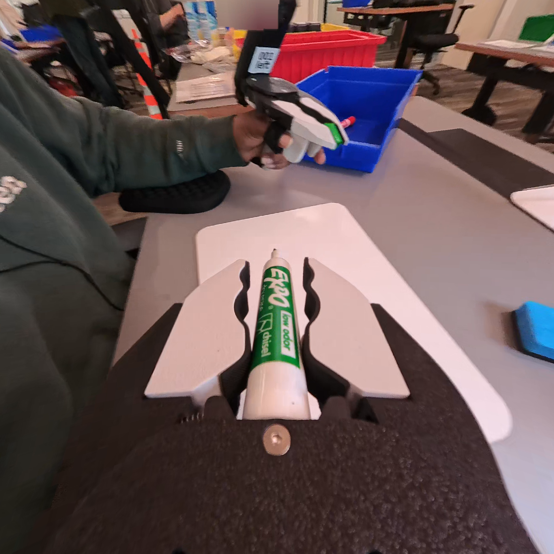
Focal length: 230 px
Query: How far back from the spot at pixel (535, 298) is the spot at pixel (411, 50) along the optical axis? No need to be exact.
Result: 283 centimeters
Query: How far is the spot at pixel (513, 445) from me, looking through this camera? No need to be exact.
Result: 17 centimeters
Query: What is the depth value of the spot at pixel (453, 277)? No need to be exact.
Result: 27 centimeters
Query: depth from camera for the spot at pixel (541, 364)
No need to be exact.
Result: 20 centimeters
